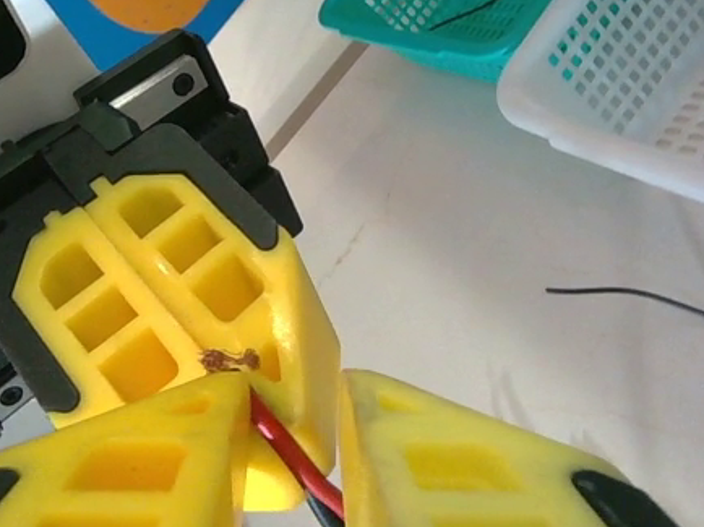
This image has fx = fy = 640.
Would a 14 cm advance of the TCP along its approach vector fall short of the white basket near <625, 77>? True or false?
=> True.
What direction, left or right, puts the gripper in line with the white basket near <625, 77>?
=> For the white basket near <625, 77>, it's right.
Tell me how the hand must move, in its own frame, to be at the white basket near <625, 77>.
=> Go 21.5 cm to the right, 5.6 cm down and 32.7 cm forward.
